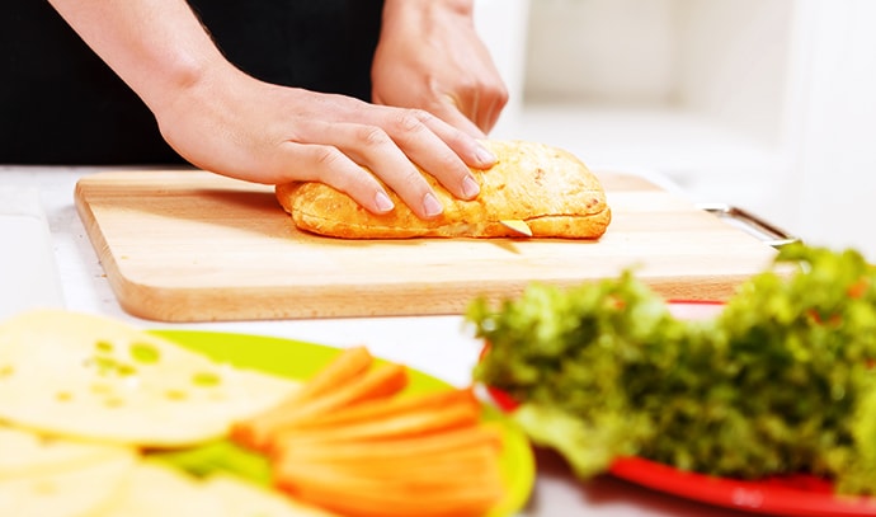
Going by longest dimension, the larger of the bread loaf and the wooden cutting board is the wooden cutting board.
